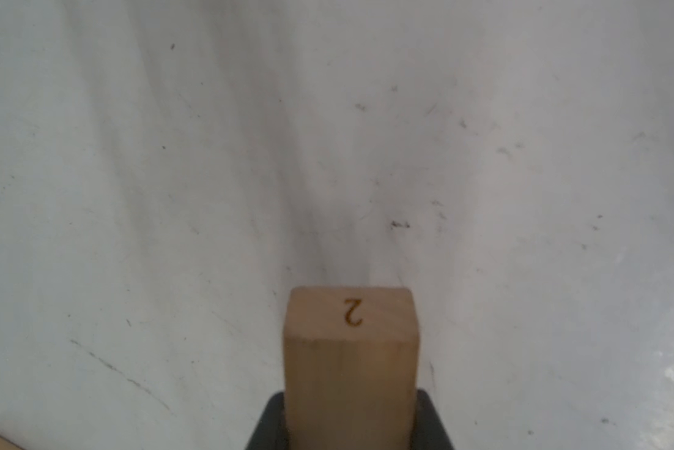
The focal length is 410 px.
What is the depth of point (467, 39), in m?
0.103
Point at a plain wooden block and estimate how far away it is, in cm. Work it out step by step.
Pixel: (351, 329)
Edges: (285, 417), (413, 417)
Size in pixels = 413 − 285 = 128 px
Actual size ≈ 2.4 cm
Distance from the camera = focal length × actual size / size in pixels = 410 × 2.4 / 128 = 7.7 cm
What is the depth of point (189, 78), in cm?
13.4
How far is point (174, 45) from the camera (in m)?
0.133
